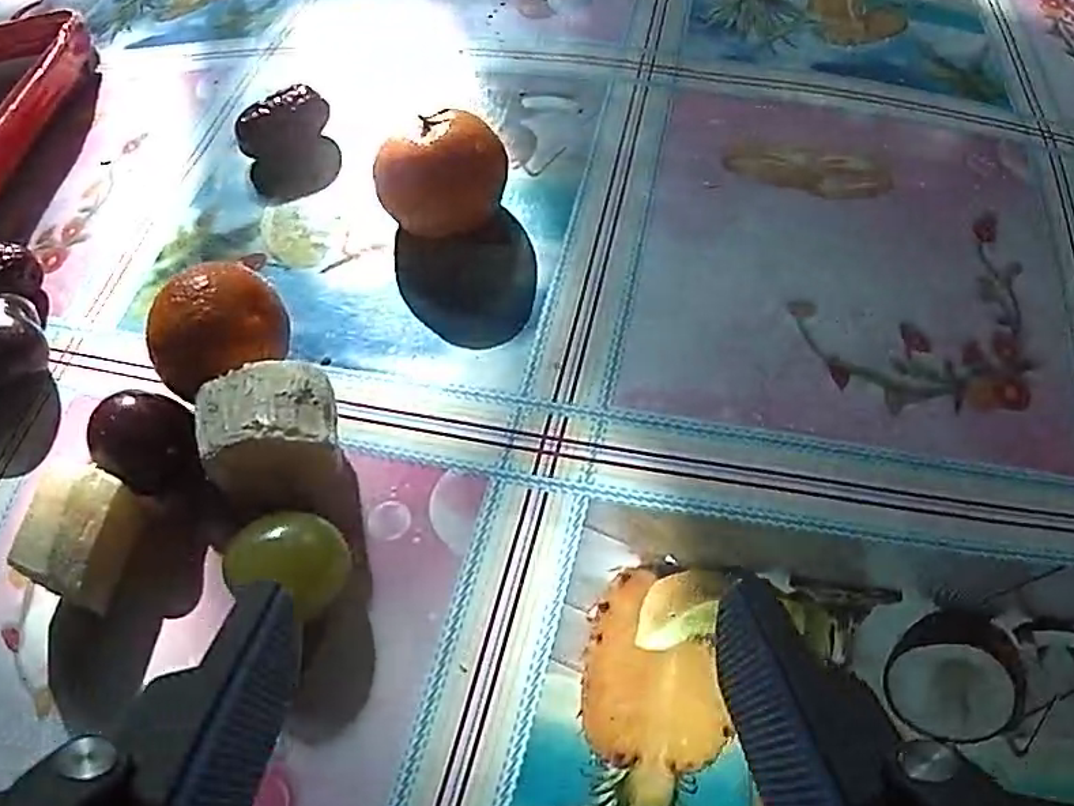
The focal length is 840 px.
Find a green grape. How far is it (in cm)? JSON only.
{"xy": [290, 549], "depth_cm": 16.0}
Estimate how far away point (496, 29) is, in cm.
29.2
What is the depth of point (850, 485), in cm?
17.6
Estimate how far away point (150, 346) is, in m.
0.188
